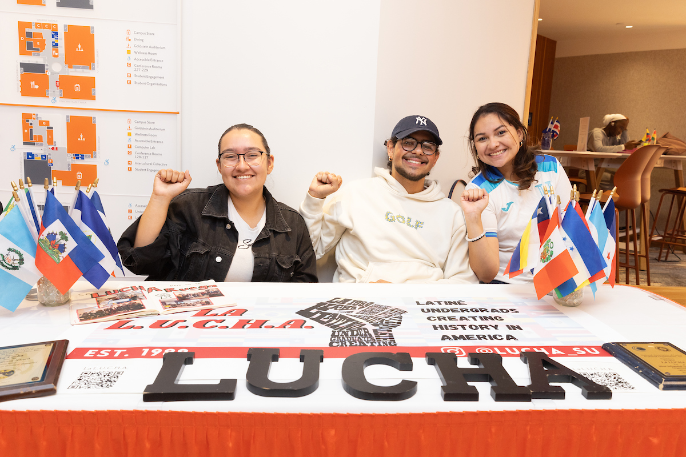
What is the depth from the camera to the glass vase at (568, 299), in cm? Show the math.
Edge pixels: (552, 297), (583, 295)
Real size across the view ≈ 9.5 cm
Size in the image = √((583 - 552)² + (297 - 295)²) = 31 px
Focal length ≈ 450 px
Depth = focal length × real size / size in the image = 450 × 9.5 / 31 = 137.9 cm
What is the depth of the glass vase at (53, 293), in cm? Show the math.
Edge pixels: (37, 293), (70, 293)
Real size across the view ≈ 9.4 cm
Size in the image = 70 - 37 = 33 px
Depth = focal length × real size / size in the image = 450 × 9.4 / 33 = 128.2 cm
